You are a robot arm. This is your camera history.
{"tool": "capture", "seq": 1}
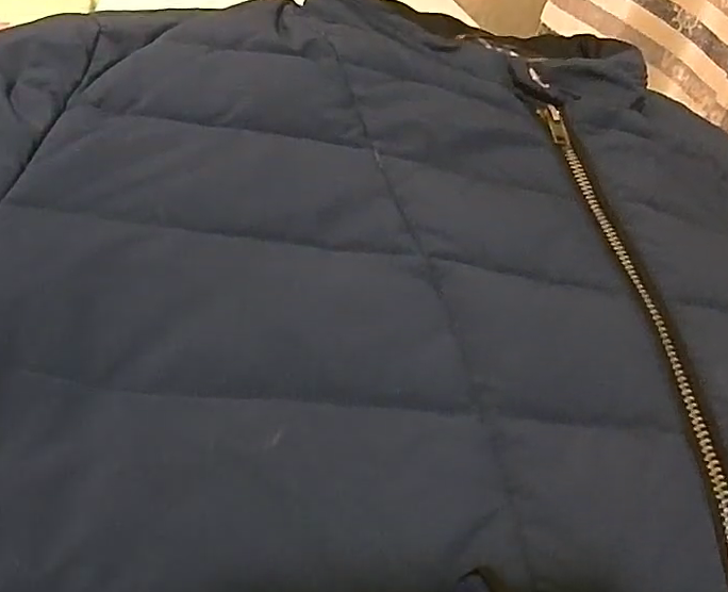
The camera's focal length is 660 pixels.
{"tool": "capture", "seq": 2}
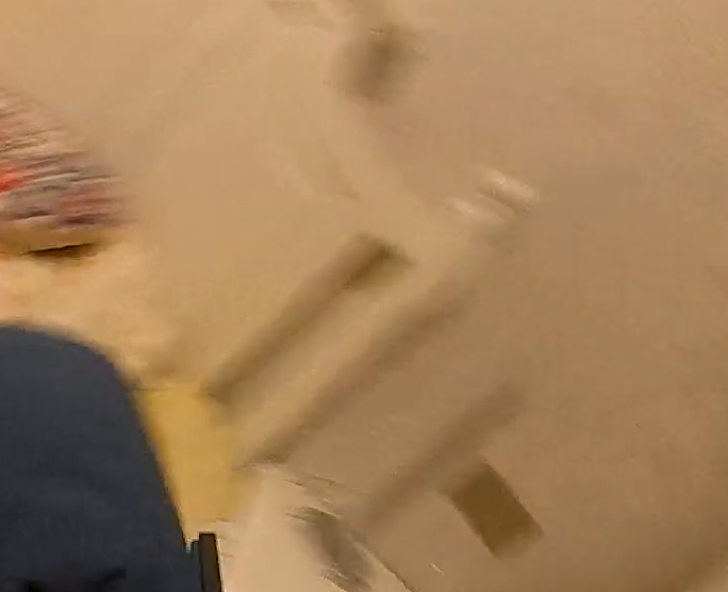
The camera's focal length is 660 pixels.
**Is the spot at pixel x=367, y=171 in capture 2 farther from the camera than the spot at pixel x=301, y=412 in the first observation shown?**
yes

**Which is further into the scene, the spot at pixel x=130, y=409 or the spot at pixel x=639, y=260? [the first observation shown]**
the spot at pixel x=639, y=260

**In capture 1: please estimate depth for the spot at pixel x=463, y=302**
0.172 meters

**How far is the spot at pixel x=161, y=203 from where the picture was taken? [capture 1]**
0.166 meters

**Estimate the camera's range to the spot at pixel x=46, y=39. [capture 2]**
0.875 meters

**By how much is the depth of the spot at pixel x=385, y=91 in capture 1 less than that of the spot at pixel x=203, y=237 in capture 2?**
0.688 meters

